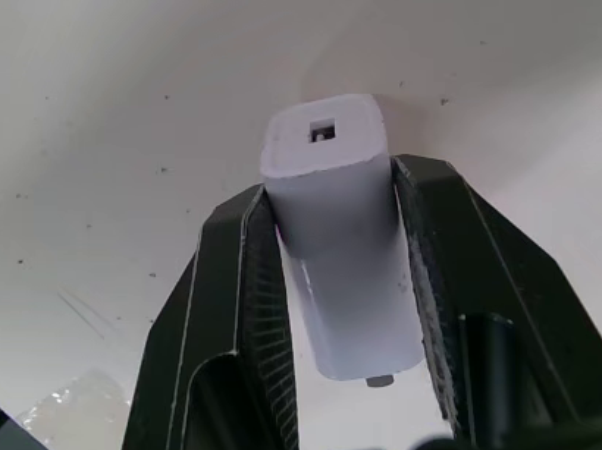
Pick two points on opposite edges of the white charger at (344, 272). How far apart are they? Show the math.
Real size ≈ 5.2 cm
Edge pixels: (314, 101), (363, 377)
Size in the image = √((363 - 314)² + (377 - 101)²) = 280 px
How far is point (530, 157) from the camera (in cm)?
10.9
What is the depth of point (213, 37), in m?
0.114
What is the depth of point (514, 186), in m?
0.112
